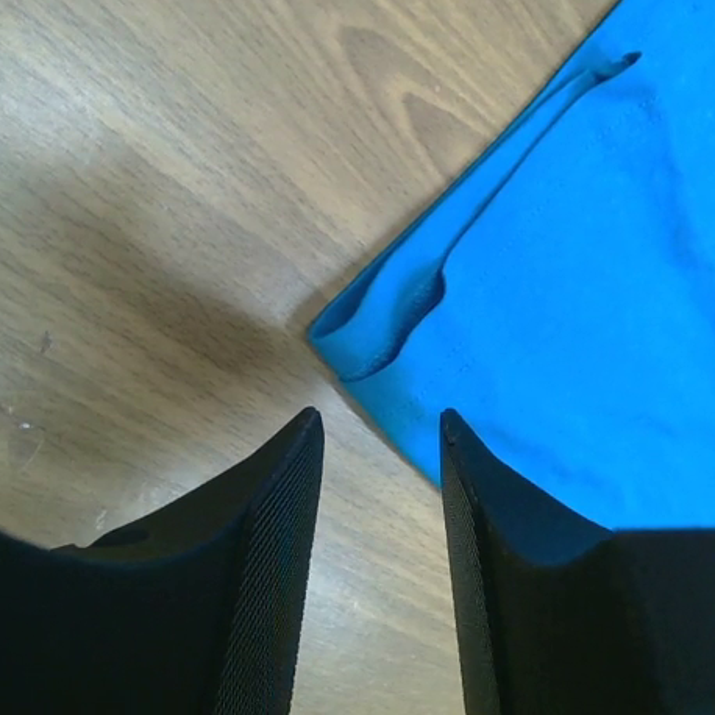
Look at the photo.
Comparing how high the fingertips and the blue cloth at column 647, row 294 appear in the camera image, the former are lower.
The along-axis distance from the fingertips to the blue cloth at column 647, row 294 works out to 78 millimetres.
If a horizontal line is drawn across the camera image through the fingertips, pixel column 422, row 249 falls above it.
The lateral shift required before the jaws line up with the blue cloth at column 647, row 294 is 96 millimetres to the right.
